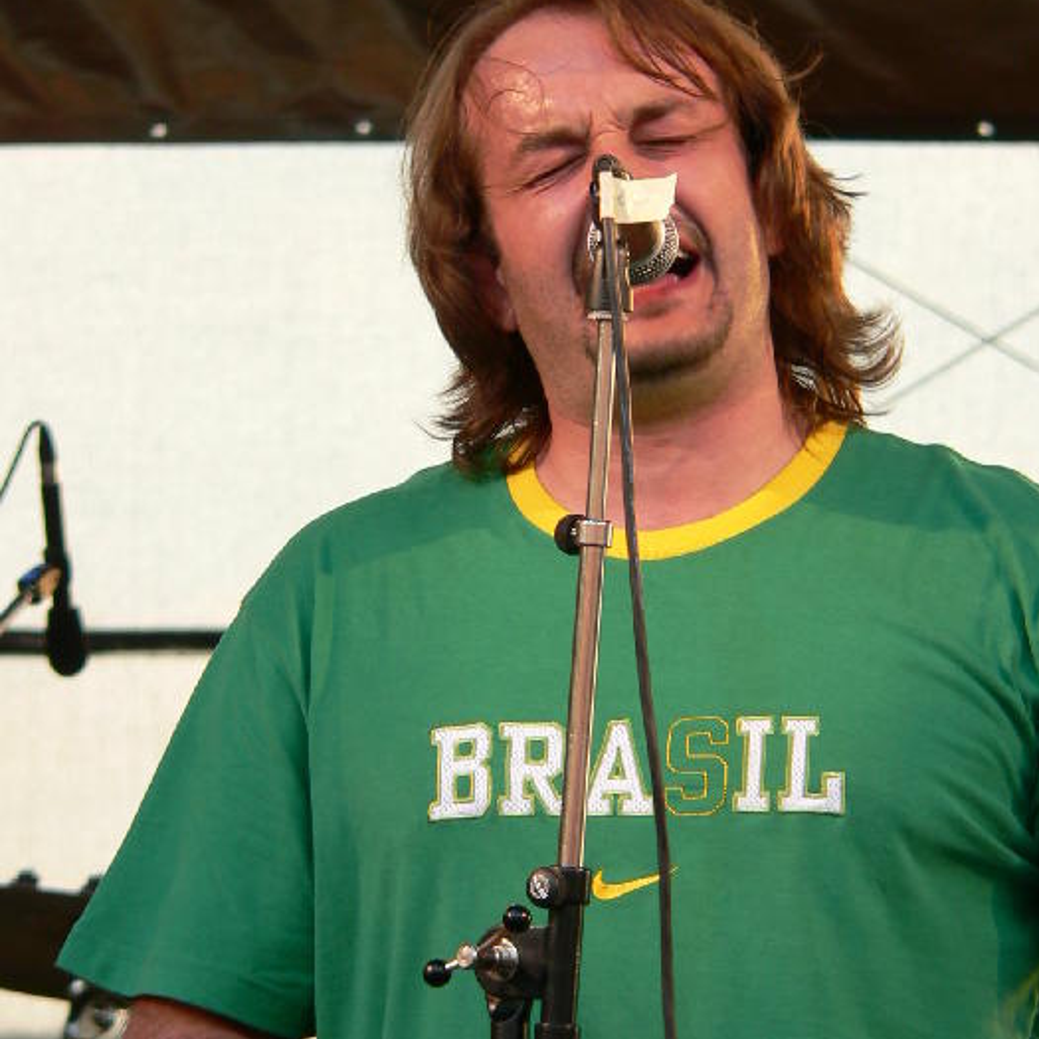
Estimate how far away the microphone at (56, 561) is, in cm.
1080.0
